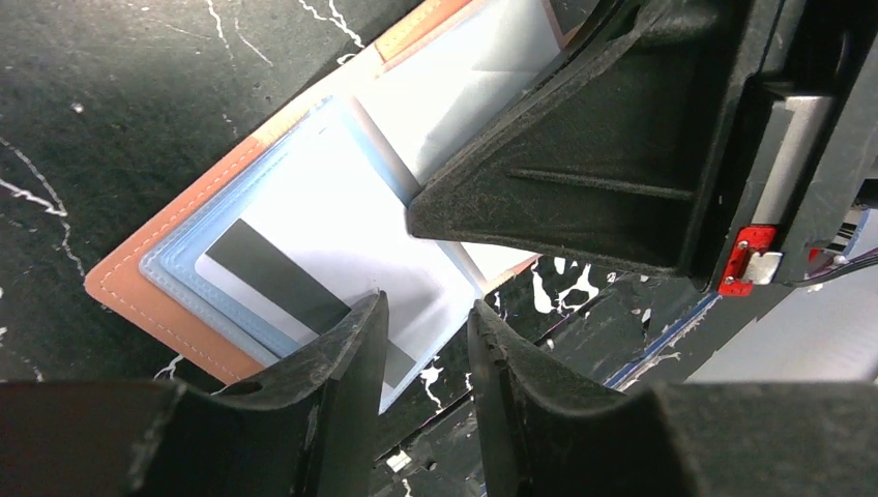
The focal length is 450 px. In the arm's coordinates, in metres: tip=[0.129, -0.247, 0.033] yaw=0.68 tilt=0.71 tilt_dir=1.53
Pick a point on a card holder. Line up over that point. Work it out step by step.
Card holder: pixel (128, 285)
Where the gripper would land: (403, 289)
Gap right in the image ≈ -0.081 m
Gap up in the image ≈ 0.019 m
Image right, in the arm's axes = (cos(yaw), sin(yaw)) = (cos(0.68), sin(0.68)) = (0.778, 0.629)
Image up, in the arm's axes = (-sin(yaw), cos(yaw)) = (-0.629, 0.778)
Move = gap right · image right + gap up · image up = -0.081 · (0.778, 0.629) + 0.019 · (-0.629, 0.778) = (-0.075, -0.036) m
New position = tip + move = (0.129, -0.247) + (-0.075, -0.036) = (0.054, -0.283) m
Distance to move = √((-0.075)² + (-0.036)²) = 0.083 m
Lined up already (within 0.02 m)? 0.083 ≥ 0.02, so no
